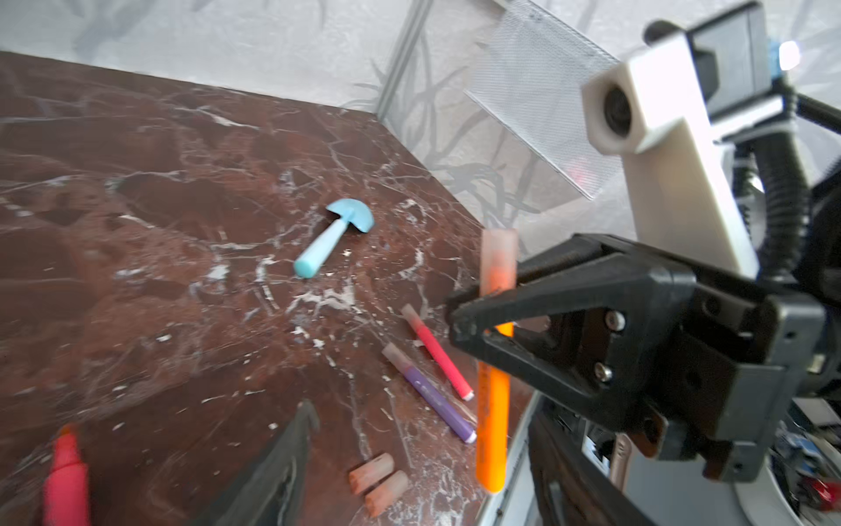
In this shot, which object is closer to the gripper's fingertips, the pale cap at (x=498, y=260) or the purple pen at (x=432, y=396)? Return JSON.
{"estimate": "pale cap"}
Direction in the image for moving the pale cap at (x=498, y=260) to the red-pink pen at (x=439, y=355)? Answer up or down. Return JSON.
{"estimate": "down"}
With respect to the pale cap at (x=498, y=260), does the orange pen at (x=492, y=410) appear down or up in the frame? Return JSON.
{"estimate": "down"}
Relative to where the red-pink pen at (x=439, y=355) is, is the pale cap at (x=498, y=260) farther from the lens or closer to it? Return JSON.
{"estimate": "closer"}
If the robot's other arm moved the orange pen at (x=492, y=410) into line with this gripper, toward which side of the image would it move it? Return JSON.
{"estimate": "left"}
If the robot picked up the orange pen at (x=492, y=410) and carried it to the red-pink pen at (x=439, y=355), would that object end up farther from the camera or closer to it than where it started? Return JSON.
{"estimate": "farther"}
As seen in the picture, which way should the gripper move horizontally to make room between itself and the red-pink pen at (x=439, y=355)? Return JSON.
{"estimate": "left"}
